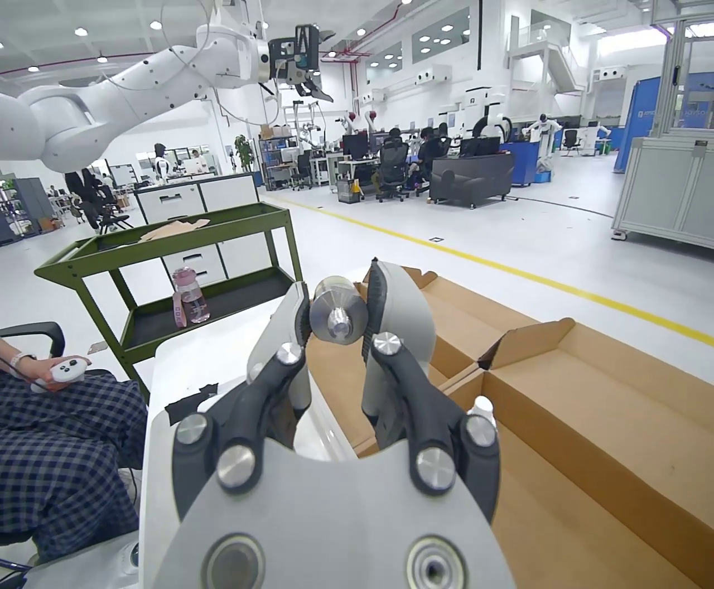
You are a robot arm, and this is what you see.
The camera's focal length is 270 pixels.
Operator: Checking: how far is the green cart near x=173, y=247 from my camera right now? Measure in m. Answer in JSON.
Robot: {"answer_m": 0.78}
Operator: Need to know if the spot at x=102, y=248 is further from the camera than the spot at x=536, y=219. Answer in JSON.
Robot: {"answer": false}
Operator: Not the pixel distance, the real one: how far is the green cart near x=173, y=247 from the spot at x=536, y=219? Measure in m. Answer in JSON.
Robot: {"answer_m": 3.39}
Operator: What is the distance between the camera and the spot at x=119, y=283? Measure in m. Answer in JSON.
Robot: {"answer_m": 1.06}
